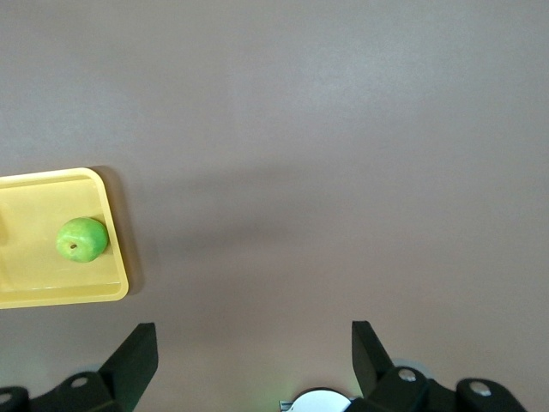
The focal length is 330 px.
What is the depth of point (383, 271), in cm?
62.2
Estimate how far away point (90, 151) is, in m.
0.60
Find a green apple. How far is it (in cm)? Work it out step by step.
Location: (82, 238)
Opposite edges: (82, 217), (82, 262)
Size in the image = 262 − 217 = 45 px
Actual size ≈ 8.0 cm
Distance from the camera = focal length × actual size / size in the image = 330 × 8.0 / 45 = 58.7 cm
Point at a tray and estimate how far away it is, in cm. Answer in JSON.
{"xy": [39, 202], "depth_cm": 63.2}
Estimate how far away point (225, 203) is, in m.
0.61
